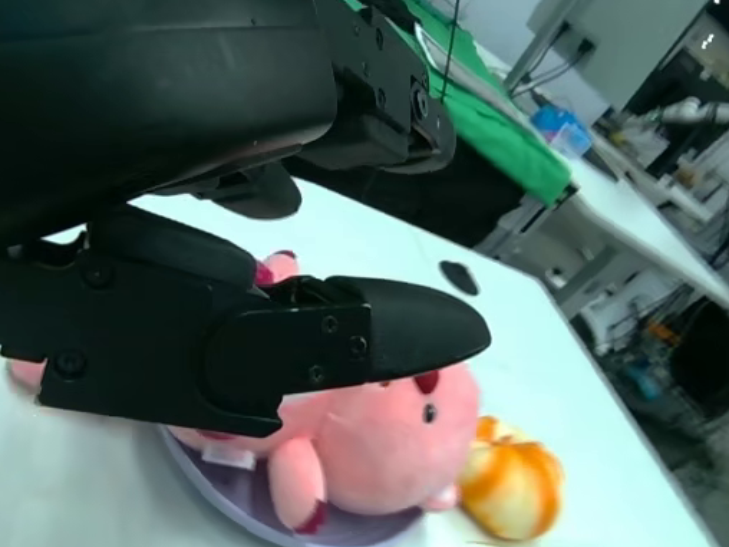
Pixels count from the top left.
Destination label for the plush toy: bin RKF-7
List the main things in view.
Black gripper, pink plush toy, purplish dish, orange and cream item, white table, green cloth
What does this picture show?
A black robot gripper is over a white table, with a pink stuffed toy in a purplish dish and an orange and cream item beside it.
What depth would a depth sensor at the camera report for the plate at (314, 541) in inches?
About 11.4 in
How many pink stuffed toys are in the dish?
One
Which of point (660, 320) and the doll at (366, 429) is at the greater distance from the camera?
Point (660, 320)
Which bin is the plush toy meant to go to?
The plush toy should go to bin RKF-7.
